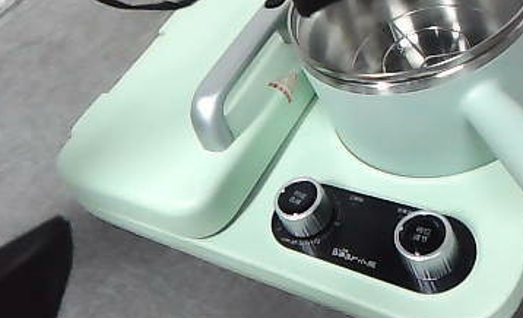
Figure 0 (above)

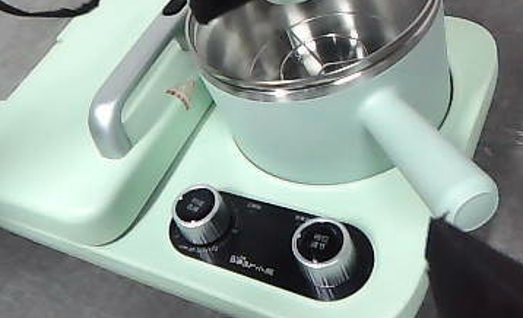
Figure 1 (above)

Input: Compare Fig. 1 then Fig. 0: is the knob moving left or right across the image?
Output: right
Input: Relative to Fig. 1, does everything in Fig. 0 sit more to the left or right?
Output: right
